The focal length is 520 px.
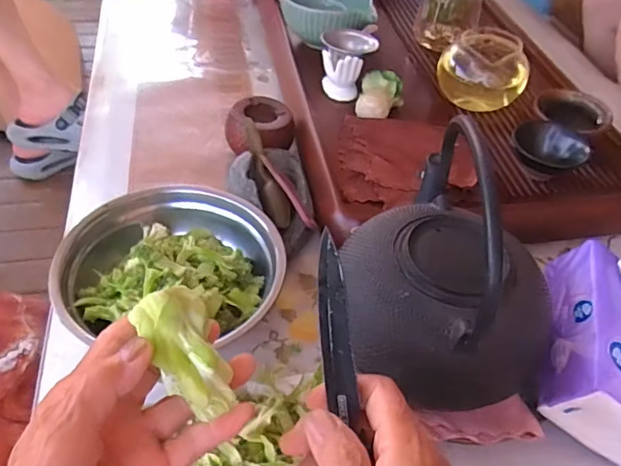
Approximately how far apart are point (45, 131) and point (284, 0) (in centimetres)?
57.5

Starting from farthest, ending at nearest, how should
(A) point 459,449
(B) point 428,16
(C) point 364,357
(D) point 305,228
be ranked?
(B) point 428,16 → (D) point 305,228 → (A) point 459,449 → (C) point 364,357

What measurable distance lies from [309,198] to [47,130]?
0.701m

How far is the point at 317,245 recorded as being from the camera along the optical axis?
55.7 centimetres

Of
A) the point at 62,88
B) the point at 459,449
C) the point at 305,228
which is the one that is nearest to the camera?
the point at 459,449

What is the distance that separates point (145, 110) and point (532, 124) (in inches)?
18.96

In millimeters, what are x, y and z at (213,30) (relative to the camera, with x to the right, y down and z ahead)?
(-182, -378, 997)

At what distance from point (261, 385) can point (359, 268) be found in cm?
13.7

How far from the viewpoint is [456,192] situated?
556mm

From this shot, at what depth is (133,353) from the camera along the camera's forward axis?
9.50 inches

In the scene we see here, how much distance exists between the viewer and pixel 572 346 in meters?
0.402

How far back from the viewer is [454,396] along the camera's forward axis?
0.368m

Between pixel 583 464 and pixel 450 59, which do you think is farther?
pixel 450 59

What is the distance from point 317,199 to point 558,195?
0.858 feet

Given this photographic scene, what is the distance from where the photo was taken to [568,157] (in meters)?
0.576

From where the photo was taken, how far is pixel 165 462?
0.843 feet

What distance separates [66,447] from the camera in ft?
0.683

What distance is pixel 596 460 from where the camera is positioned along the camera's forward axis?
0.411m

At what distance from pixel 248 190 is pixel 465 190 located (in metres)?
0.223

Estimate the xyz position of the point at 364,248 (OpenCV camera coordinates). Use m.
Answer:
(0.041, 0.012, 0.402)

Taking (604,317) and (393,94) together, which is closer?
(604,317)

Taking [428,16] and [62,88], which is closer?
[428,16]

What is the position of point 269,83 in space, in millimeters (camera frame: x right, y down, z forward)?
(-60, -217, 772)
